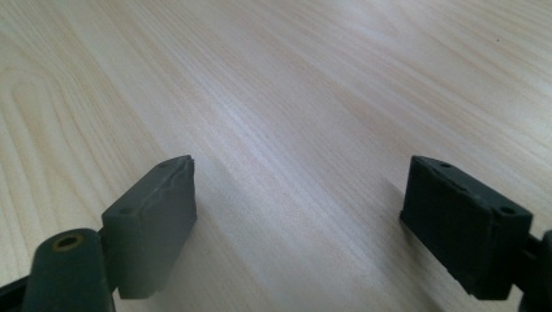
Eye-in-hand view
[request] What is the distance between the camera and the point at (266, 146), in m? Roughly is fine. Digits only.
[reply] 0.12
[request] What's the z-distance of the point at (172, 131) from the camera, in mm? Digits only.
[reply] 120
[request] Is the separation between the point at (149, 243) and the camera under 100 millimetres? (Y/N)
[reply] Y
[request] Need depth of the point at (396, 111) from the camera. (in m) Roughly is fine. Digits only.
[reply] 0.13
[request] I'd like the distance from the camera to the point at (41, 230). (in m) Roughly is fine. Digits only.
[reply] 0.10
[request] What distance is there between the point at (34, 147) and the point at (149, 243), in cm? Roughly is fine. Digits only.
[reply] 9
